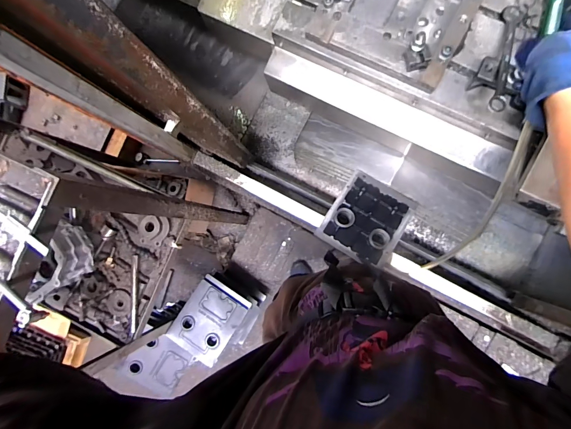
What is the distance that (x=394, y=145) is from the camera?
957 millimetres

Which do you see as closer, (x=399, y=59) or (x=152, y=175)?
(x=399, y=59)

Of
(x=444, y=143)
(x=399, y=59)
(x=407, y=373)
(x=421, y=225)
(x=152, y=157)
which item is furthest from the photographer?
(x=152, y=157)

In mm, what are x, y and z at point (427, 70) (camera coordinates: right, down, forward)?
(320, -325, 735)

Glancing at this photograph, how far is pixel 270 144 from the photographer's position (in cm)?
120.3

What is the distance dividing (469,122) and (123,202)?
0.781 m

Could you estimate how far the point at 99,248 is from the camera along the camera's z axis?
1.027 m

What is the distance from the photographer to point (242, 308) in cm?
119.3

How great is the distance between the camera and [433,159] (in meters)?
0.940

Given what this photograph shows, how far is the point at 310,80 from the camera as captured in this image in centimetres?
88.7

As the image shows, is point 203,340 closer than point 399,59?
No

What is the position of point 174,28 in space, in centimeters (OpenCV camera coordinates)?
(-44.7, -74.9, 131.6)

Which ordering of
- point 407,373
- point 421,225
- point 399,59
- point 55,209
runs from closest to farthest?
point 407,373 < point 55,209 < point 399,59 < point 421,225

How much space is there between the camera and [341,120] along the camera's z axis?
3.416ft

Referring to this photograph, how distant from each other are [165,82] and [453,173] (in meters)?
0.822

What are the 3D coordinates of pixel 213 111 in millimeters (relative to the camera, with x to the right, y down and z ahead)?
(-273, -392, 1239)

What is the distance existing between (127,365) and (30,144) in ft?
2.689

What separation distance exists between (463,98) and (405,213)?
0.331 m

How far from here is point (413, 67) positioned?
71.8 centimetres

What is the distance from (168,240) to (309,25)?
0.716m

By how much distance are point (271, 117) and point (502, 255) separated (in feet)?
3.013

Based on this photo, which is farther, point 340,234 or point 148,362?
point 148,362

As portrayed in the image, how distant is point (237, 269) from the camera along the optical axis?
142.8 centimetres
